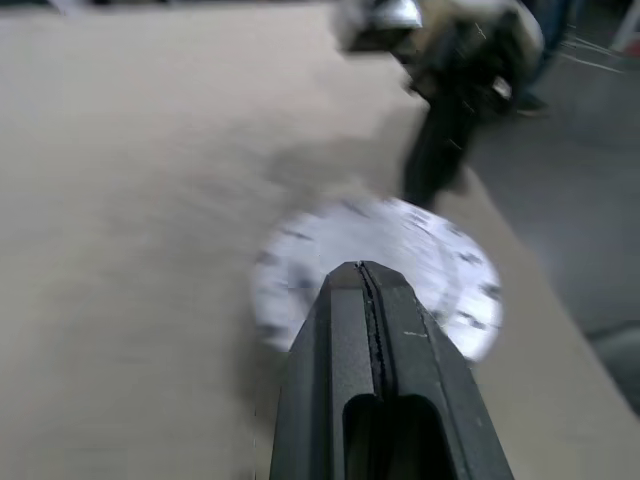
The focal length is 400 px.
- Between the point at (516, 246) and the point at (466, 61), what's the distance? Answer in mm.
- 97 mm.
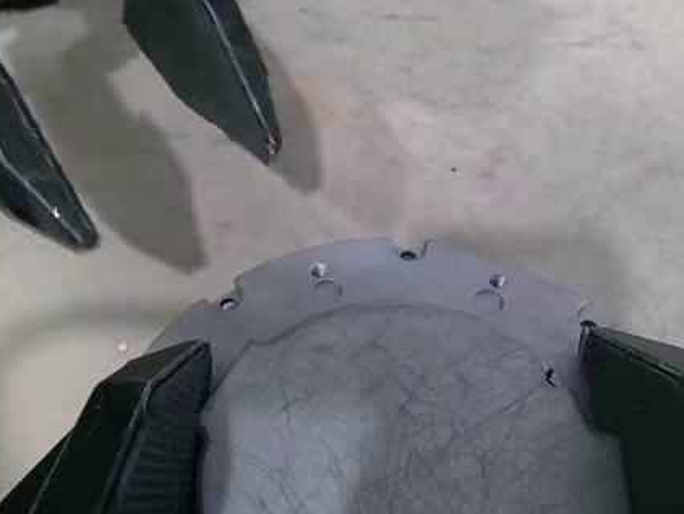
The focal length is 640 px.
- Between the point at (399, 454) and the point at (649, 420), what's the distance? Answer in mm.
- 33 mm.
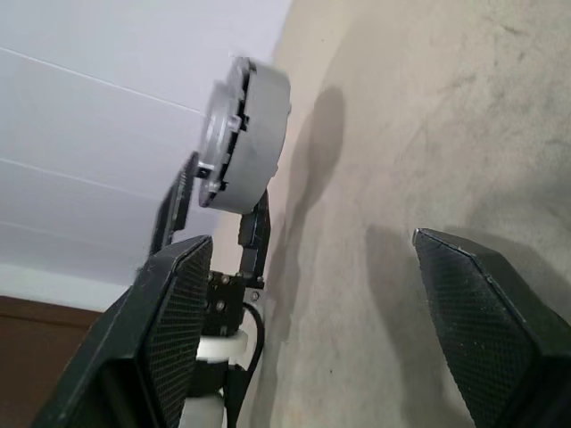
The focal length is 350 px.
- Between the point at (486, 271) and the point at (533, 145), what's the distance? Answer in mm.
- 48 mm.
